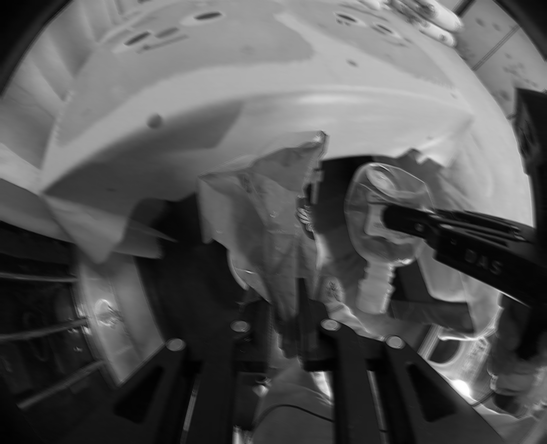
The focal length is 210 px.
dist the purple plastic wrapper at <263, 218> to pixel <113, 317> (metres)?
0.530 metres

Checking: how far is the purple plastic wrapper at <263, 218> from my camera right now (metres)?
0.097 metres

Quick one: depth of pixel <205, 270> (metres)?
0.702 metres

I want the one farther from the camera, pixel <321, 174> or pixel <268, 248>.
pixel <321, 174>

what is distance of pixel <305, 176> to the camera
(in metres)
0.110 metres

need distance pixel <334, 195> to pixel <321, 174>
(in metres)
0.155 metres

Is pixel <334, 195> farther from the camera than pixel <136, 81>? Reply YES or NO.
YES

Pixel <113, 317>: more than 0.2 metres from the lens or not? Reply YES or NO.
YES

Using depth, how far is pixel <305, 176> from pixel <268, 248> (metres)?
0.044 metres

